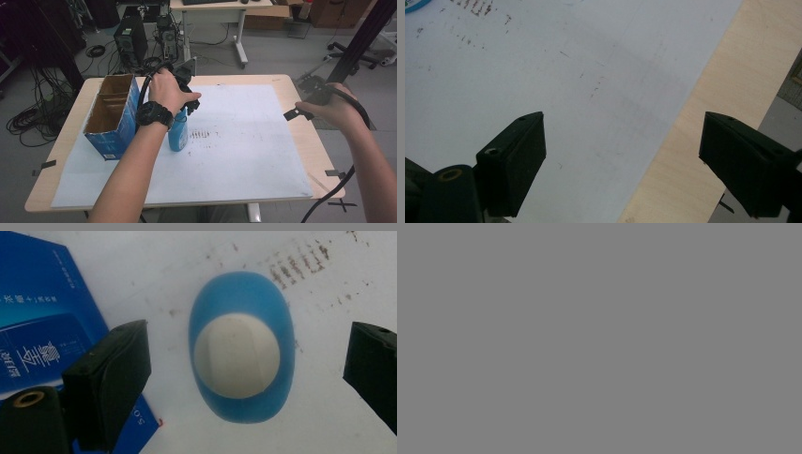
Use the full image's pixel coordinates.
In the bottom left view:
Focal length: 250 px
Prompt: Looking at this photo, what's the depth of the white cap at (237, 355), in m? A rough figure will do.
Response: About 0.09 m

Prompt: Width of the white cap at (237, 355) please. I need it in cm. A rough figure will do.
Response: About 3 cm

